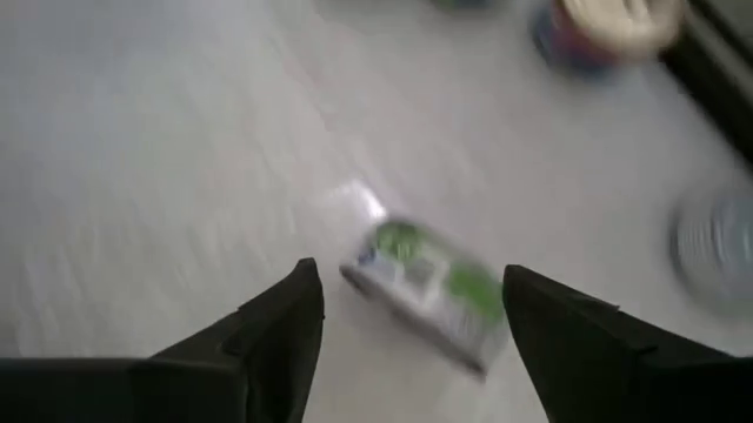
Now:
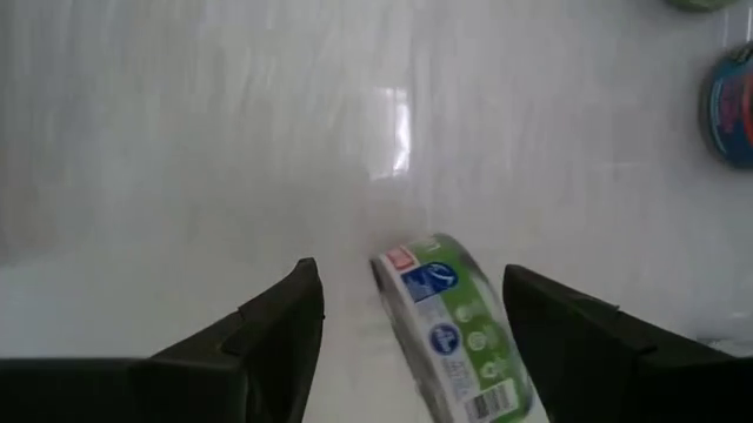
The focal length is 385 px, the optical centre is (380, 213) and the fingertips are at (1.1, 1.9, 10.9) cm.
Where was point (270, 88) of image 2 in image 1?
[239, 231]
